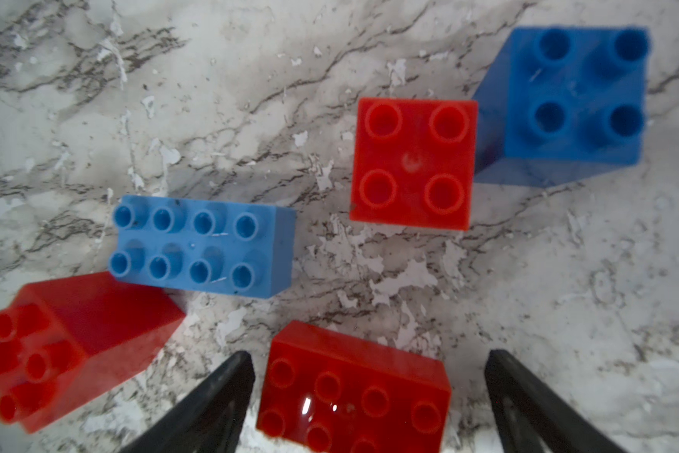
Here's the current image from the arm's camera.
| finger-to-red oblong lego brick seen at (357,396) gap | 0.01 m |
